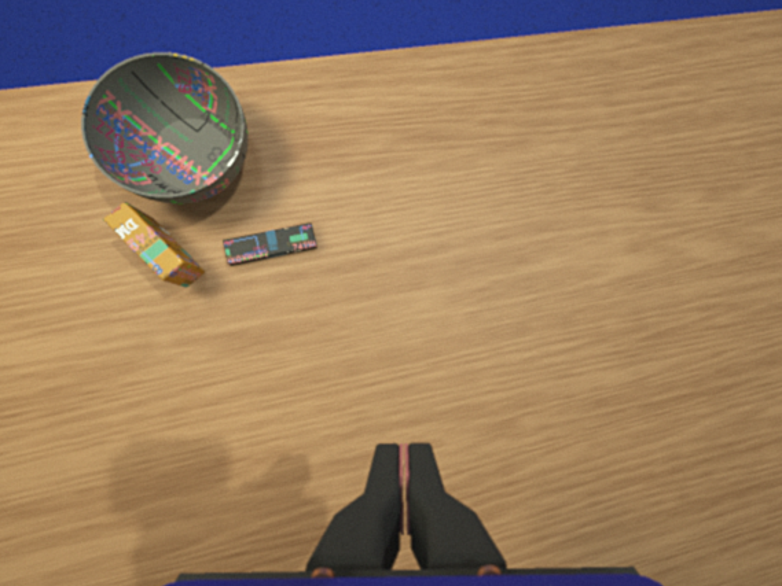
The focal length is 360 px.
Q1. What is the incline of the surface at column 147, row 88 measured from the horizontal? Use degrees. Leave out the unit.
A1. 65

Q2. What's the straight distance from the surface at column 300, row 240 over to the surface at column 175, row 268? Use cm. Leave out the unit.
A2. 9

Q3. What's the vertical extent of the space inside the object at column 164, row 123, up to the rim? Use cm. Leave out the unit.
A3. 4

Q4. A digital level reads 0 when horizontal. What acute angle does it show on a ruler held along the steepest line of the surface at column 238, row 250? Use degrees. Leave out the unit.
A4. 0

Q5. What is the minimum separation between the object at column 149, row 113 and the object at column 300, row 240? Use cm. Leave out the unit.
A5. 3

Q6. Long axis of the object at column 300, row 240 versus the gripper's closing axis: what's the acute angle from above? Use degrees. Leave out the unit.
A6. 13

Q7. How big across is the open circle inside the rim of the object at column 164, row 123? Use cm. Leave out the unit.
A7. 10

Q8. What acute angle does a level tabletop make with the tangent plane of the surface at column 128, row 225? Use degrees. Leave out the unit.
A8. 0

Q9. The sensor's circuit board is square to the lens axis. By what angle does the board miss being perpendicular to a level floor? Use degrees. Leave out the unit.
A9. 81

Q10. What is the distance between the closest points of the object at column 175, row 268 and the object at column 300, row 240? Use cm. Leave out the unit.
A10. 2

